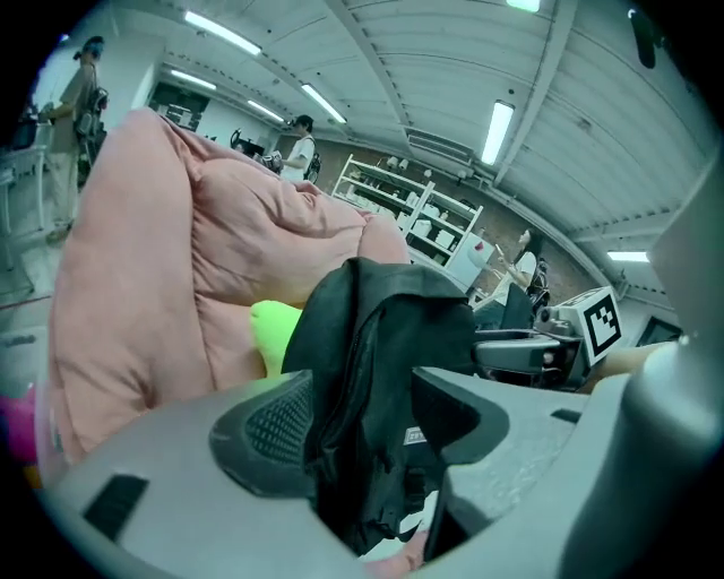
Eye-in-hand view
**Estimate the distance that separates point (438, 137) and point (423, 136). I need it in m.**
0.29 meters

**What's the z-distance of point (230, 343) from the camera? I need it in m.**
0.21 meters

**Let me know the depth of point (210, 243). I need it in m.**
0.19 meters

**What's the depth of point (434, 221) in this frame? I need it in m.**
3.03 meters

